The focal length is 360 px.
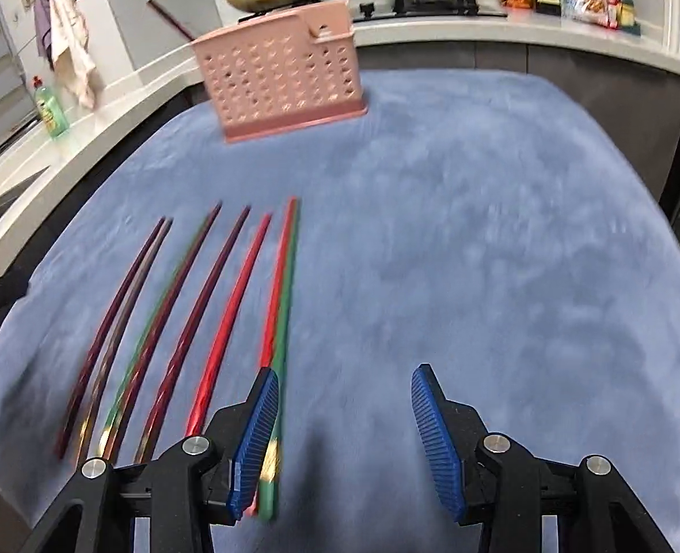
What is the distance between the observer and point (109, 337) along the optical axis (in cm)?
23.5

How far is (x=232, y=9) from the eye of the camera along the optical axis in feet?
3.437

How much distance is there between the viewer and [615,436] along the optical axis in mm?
127

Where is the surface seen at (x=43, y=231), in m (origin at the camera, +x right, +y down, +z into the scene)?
(-0.462, -0.075, 0.410)

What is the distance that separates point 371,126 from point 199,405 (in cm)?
33.2

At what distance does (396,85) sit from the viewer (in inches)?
18.61

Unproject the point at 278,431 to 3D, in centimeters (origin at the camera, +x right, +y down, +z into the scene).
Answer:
(-3.2, 7.9, 16.9)

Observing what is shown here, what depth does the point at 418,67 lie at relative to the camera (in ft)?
2.197

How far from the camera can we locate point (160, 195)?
0.368 metres

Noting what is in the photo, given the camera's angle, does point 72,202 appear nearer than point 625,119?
Yes

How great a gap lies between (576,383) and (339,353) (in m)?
0.133

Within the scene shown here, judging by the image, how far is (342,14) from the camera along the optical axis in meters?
0.350

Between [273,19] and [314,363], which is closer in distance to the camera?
[314,363]

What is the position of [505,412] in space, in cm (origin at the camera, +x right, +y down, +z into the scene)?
(8.1, 6.6, 15.3)

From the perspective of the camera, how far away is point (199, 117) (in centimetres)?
54.5

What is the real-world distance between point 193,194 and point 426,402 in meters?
0.334

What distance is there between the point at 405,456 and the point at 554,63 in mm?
840

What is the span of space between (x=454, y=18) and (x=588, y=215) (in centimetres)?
63.4

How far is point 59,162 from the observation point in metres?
0.471

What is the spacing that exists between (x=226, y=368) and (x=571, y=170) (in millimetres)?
328

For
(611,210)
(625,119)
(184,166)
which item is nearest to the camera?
(611,210)

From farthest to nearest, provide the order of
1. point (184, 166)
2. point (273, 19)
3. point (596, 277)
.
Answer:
point (184, 166) → point (273, 19) → point (596, 277)

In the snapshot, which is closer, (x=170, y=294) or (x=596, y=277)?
(x=596, y=277)
